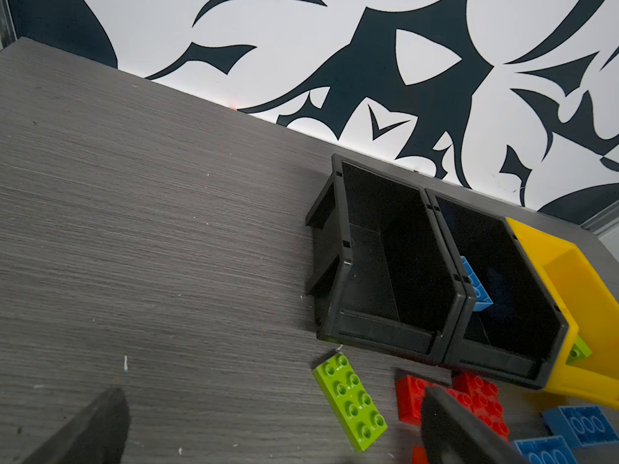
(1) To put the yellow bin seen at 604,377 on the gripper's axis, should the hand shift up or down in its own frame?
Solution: down
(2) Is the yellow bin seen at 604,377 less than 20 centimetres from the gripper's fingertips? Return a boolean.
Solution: false
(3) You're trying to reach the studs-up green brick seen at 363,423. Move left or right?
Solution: right
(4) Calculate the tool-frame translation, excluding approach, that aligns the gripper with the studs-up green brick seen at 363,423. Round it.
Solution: 8 centimetres right, 15 centimetres down
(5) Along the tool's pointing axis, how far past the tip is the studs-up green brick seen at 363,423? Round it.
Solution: about 9 centimetres
